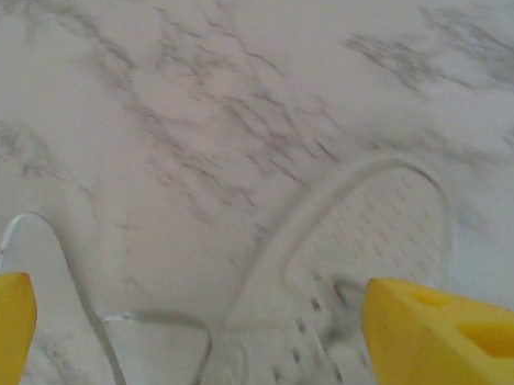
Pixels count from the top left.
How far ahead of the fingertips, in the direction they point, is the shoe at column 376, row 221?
4.7 inches

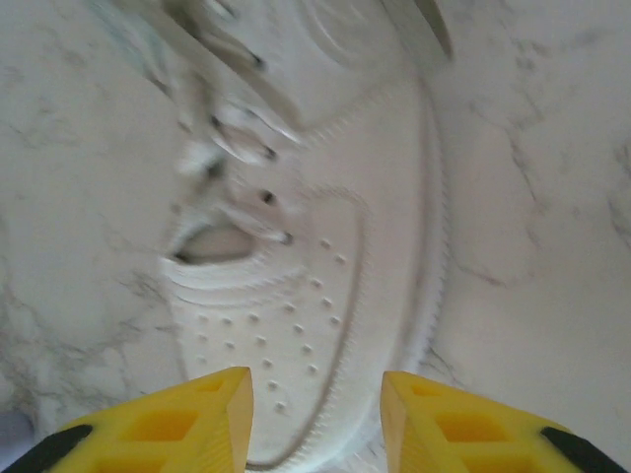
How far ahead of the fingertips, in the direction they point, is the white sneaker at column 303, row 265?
1.4 inches

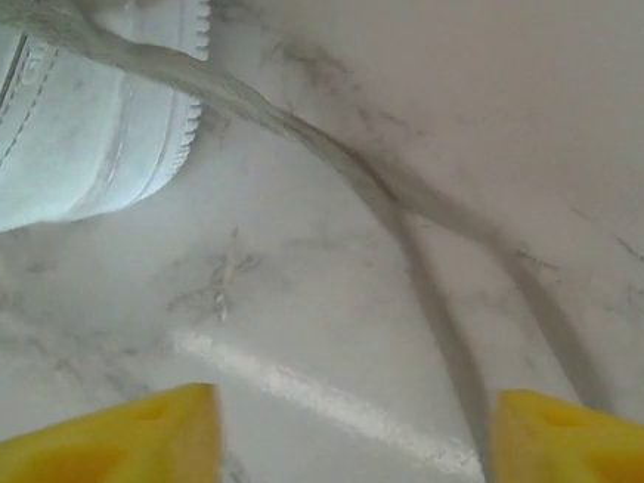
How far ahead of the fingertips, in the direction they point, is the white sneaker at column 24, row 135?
2.5 inches

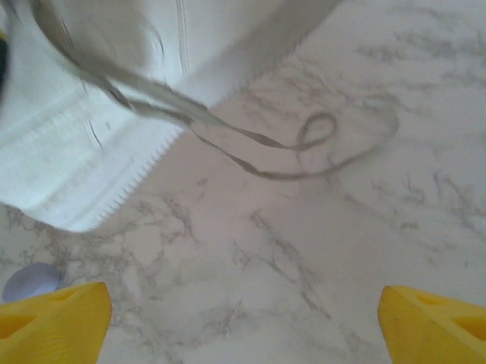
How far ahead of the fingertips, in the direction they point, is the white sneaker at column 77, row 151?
3.5 inches

